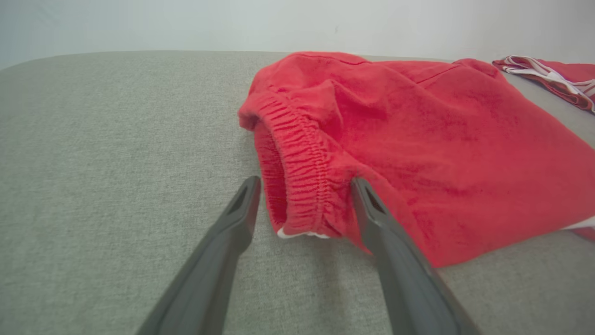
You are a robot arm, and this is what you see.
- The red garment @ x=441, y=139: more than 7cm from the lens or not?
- yep
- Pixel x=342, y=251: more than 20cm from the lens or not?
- nope
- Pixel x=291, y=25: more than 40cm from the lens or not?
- yep
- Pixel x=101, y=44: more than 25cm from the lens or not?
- yep
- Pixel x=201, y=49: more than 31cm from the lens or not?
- yep
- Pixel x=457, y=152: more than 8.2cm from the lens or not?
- yep
